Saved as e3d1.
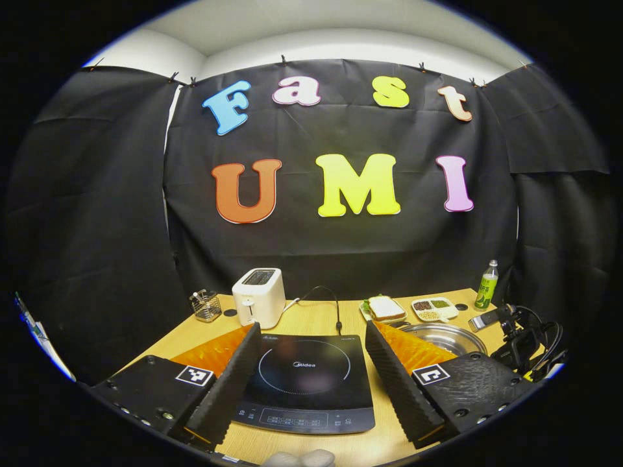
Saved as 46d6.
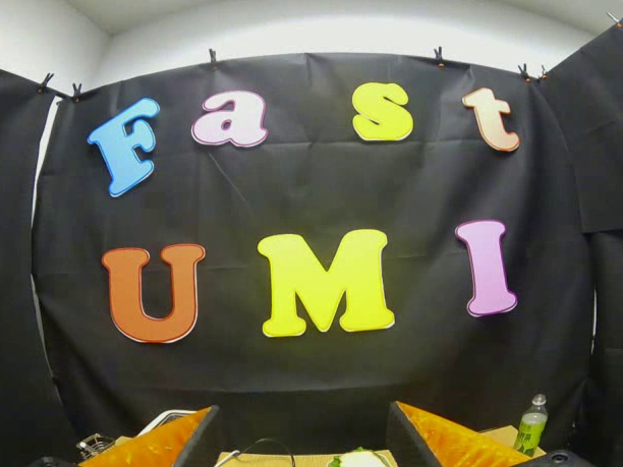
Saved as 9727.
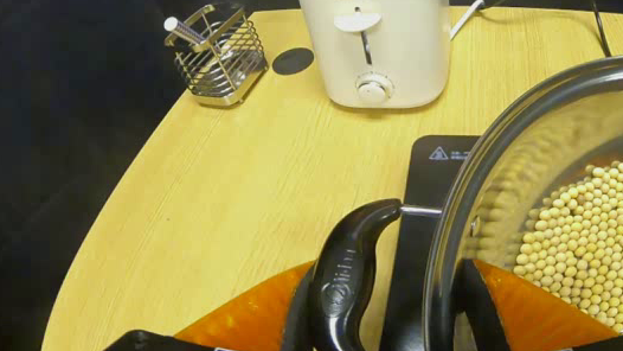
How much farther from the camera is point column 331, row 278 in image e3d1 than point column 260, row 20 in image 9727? 25.0 centimetres
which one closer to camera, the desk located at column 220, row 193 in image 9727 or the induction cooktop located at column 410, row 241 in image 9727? The induction cooktop
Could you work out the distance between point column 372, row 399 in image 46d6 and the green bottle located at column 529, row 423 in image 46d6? 39.8 centimetres
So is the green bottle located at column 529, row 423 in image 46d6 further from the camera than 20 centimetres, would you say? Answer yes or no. Yes
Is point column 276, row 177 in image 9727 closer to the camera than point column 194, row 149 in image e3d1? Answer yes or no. Yes
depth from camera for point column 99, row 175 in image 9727 62.3 centimetres
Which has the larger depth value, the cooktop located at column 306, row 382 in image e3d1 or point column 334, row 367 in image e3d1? Point column 334, row 367 in image e3d1
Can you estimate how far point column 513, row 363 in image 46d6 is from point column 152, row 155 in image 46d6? 123.5 centimetres
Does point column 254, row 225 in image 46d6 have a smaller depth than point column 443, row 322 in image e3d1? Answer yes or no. No
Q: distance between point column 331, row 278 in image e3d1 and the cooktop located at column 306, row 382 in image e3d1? 51.5 centimetres
